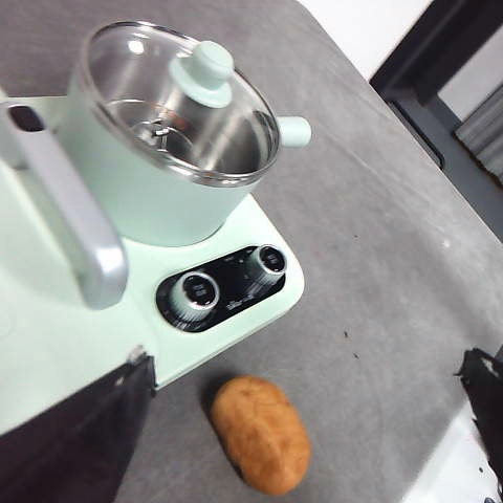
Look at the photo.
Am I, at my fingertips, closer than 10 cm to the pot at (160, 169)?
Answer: No.
